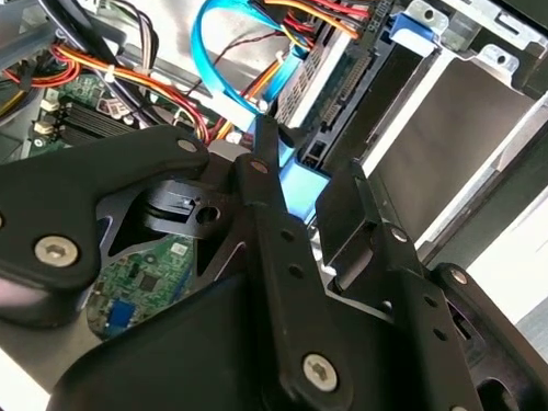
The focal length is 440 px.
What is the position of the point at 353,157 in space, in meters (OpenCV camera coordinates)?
(0.036, -0.022, 0.198)

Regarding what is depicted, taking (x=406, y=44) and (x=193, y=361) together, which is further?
(x=406, y=44)

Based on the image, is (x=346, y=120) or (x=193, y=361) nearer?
(x=193, y=361)

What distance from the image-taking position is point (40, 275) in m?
0.062

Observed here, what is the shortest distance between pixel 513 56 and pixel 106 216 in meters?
0.162

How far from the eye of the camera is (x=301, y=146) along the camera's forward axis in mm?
198

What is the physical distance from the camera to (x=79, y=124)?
327 millimetres

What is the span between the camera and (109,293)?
431mm

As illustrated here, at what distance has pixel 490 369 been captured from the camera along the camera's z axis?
0.100m

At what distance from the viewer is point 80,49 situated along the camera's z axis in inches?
8.75

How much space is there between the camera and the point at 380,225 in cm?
12.2

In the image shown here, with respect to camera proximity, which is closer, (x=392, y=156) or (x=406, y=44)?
(x=406, y=44)

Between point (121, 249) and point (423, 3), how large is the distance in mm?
135

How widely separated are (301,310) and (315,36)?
0.177 m

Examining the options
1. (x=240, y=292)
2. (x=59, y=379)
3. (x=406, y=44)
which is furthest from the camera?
(x=406, y=44)

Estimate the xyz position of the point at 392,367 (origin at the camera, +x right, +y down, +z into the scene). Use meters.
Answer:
(0.022, 0.030, 0.081)

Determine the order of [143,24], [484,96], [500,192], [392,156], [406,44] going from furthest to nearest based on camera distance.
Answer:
[392,156], [143,24], [484,96], [500,192], [406,44]

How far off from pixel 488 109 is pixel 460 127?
0.084ft

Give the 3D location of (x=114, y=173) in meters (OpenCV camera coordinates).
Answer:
(-0.032, -0.007, 0.088)

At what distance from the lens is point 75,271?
0.213 ft

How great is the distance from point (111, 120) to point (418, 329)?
29.5 centimetres

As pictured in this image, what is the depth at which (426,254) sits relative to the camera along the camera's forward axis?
0.207 metres
